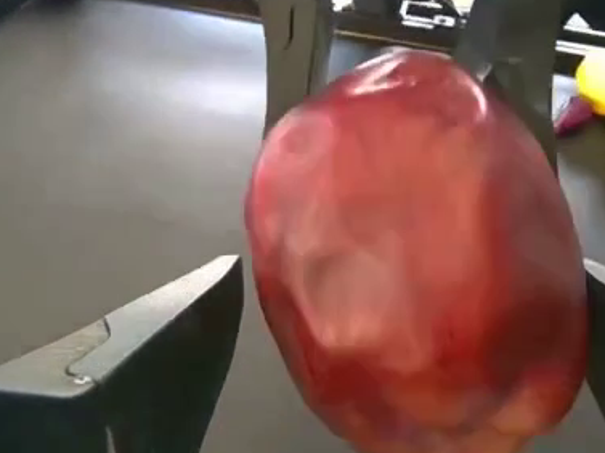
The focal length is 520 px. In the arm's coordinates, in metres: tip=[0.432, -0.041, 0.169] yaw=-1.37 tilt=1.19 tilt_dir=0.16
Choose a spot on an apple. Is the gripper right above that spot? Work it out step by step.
Apple: at (413, 249)
Spot straight below the gripper: (407, 280)
Offset right in the image ≈ -0.004 m
Offset up in the image ≈ -0.014 m (measured in the arm's xy plane; from this camera angle, the point appears above the landing spot)
Image right, in the arm's axes = (cos(yaw), sin(yaw)) = (cos(-1.37), sin(-1.37)) = (0.199, -0.980)
Image up, in the arm's axes = (-sin(yaw), cos(yaw)) = (0.980, 0.199)
Move = offset right × image right + offset up × image up = -0.004 × (0.199, -0.980) + (-0.014) × (0.980, 0.199) = (-0.015, 0.001) m
Goal = tip + move = (0.432, -0.041) + (-0.015, 0.001) = (0.417, -0.040) m
Distance to move = √((-0.015)² + 0.001²) = 0.015 m
Lined up (within 0.02 m)? 0.015 < 0.02, so yes
